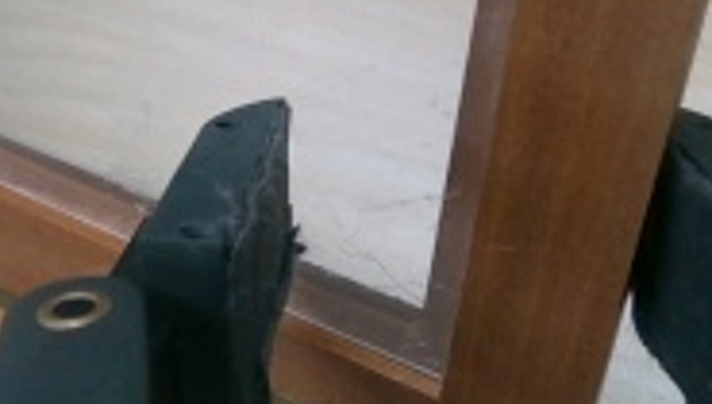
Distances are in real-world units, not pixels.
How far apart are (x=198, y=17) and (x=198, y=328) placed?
179mm

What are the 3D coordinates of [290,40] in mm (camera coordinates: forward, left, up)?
(228, 18, 45)

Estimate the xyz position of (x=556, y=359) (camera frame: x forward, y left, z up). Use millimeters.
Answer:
(85, -20, -16)

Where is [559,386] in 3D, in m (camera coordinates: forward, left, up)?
(0.086, -0.021, -0.018)

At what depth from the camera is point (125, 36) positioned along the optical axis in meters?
0.241

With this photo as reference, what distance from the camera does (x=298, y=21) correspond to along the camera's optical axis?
232 millimetres

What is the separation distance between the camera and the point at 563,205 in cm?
8.0

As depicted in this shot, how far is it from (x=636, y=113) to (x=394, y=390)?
42mm

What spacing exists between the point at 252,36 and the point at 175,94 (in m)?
0.027

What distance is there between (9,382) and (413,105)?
158 millimetres

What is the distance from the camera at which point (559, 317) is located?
84mm

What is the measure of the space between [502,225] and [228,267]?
0.089 feet

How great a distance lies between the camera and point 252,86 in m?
0.222

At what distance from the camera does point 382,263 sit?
0.620ft

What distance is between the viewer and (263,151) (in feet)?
0.296

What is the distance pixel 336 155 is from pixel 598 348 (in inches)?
5.07

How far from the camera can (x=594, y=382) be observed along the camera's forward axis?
84 millimetres

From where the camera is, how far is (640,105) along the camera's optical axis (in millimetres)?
73
